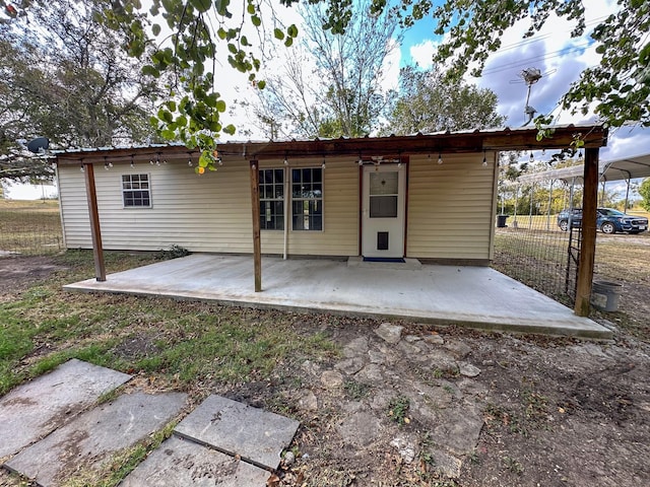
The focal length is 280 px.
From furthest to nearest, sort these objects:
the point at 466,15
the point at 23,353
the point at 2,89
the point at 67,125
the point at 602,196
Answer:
the point at 602,196 → the point at 67,125 → the point at 2,89 → the point at 466,15 → the point at 23,353

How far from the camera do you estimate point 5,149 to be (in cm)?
1137

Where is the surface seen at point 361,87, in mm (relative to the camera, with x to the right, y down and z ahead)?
(1309, -5661, 10102)

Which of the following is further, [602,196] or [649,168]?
[602,196]

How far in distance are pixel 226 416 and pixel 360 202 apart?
4.66m

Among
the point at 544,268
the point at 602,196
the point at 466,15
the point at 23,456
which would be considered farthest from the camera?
the point at 602,196

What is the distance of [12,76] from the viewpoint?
9.14 m

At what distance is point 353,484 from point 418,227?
4928mm

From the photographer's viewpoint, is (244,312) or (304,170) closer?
(244,312)

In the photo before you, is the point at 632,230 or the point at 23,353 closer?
the point at 23,353

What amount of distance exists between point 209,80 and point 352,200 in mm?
4491

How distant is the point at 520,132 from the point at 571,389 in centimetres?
251

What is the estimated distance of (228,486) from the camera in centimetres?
134

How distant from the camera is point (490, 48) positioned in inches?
139

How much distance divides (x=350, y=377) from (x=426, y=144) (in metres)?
2.76

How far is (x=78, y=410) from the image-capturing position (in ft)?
6.23

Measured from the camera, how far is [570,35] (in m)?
3.25

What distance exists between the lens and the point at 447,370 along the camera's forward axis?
91.8 inches

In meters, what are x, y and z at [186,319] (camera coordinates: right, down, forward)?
(-1.64, 0.89, 3.28)

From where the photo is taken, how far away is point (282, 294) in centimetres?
384

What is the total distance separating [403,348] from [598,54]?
2.73 metres

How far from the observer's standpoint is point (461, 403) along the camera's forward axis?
1958mm

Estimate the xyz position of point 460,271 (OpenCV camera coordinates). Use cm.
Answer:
(251, 52, 516)
